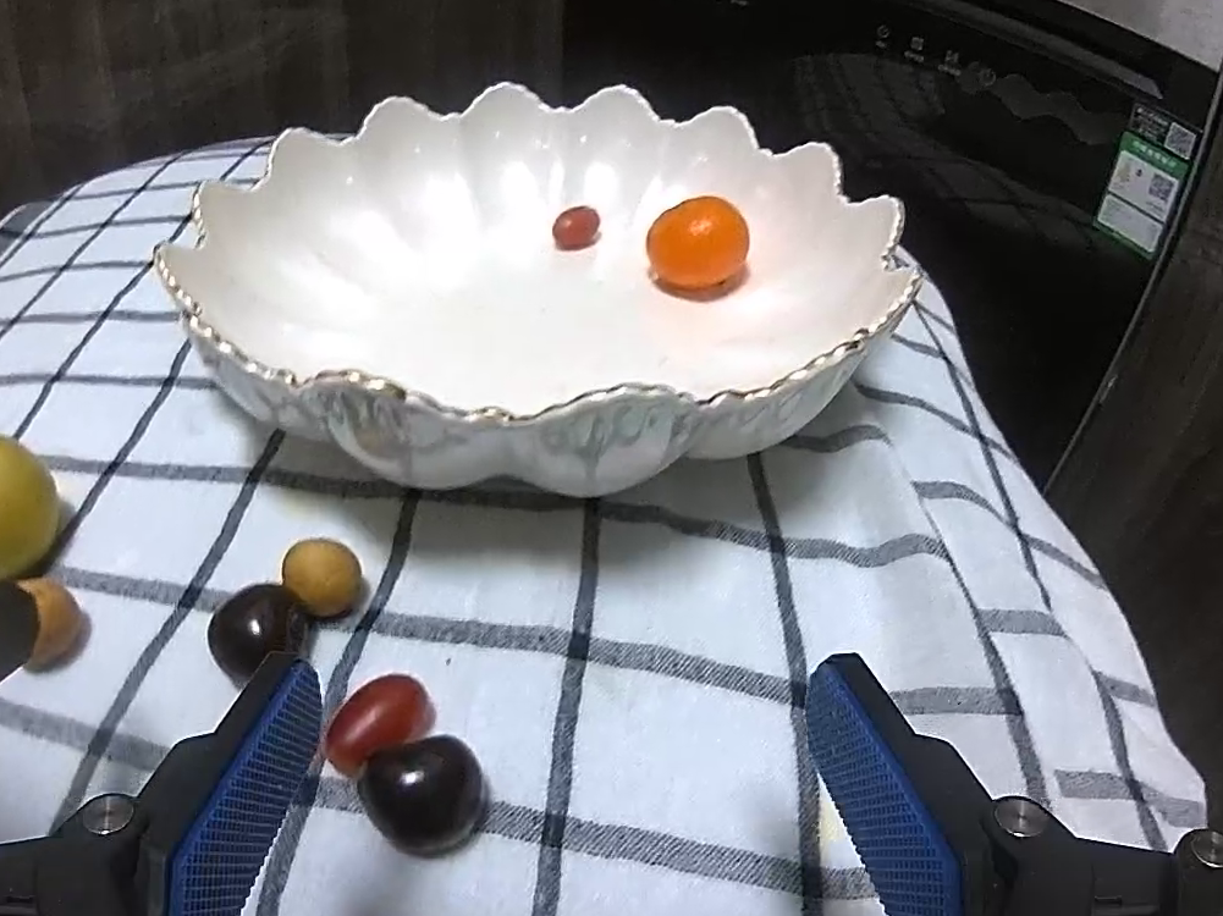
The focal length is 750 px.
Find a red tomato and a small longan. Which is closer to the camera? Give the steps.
Red tomato: pixel (376, 719), depth ≈ 16.8 cm
Small longan: pixel (320, 574), depth ≈ 19.7 cm
Comparison: 16.8 < 19.7
Answer: red tomato
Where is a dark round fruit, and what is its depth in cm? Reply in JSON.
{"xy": [423, 793], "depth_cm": 14.8}
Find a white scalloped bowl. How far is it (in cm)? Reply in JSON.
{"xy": [357, 392], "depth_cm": 17.2}
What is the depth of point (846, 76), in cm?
46.9
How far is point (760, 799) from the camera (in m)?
0.167
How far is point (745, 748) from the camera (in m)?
0.177
